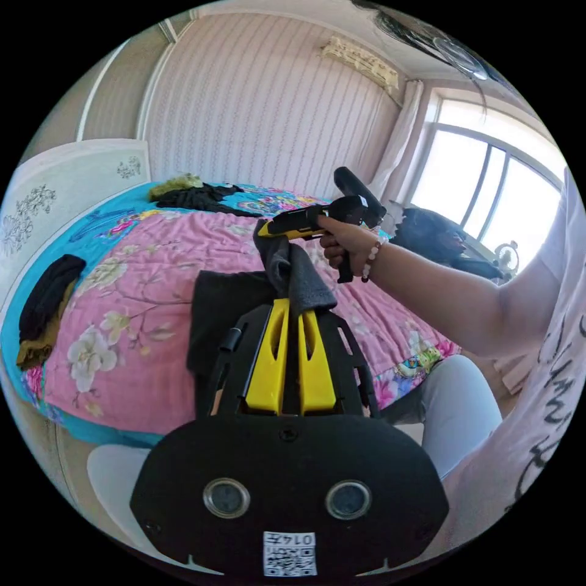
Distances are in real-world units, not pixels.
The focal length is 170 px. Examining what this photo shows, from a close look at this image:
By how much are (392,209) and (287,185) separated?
1344 mm

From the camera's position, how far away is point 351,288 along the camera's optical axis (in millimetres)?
493

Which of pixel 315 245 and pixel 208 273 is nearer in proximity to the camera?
pixel 208 273

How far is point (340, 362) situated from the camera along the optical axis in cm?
7.6

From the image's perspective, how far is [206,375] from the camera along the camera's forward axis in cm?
20.6

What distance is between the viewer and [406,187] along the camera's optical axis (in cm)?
163.4

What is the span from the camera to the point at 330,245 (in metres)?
0.250

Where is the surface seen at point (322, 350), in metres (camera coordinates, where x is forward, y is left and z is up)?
(0.082, -0.013, -0.026)

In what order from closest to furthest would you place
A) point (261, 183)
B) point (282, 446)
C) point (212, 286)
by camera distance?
point (282, 446)
point (212, 286)
point (261, 183)

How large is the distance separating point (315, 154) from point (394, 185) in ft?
3.473

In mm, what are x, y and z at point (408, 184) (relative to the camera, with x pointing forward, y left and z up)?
(1611, -1430, 1440)

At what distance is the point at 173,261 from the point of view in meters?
0.380

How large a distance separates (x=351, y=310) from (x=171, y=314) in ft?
1.311

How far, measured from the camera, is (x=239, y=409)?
0.188 ft

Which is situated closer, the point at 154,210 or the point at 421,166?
the point at 154,210

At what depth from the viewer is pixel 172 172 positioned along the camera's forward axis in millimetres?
1199

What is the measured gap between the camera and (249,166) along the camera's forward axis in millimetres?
1477

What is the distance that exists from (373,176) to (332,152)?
27.93 inches

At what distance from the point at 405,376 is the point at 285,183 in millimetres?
2089

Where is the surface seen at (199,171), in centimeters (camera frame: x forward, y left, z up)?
(131.7, 99.8, 131.3)

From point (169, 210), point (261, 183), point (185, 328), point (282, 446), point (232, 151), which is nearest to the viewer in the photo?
point (282, 446)

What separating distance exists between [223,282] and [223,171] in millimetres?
1802

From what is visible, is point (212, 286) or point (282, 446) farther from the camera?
point (212, 286)
